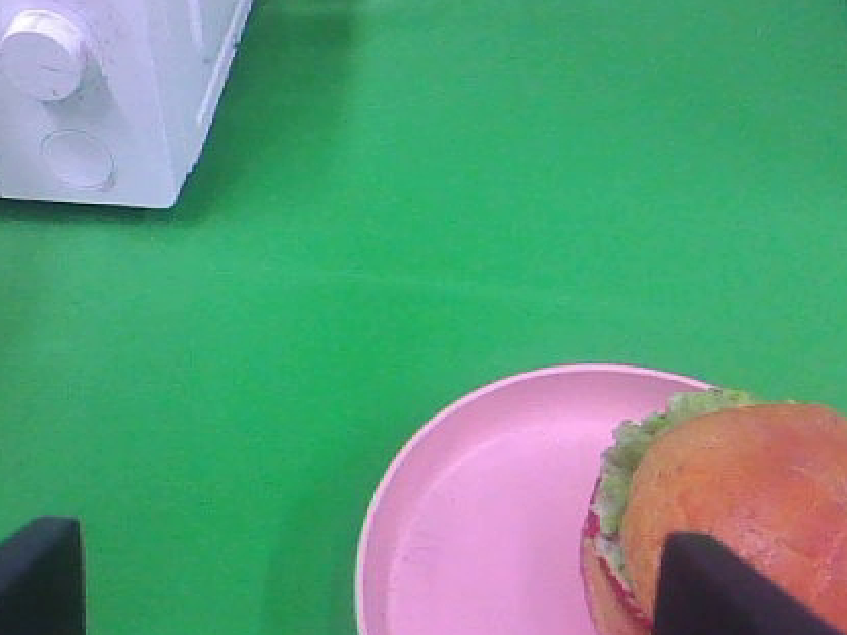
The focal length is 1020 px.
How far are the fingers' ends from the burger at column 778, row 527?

About 204 mm straight-line.

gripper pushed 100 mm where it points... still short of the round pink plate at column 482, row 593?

Yes.

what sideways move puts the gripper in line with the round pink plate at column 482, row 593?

Close to 43 mm to the right.

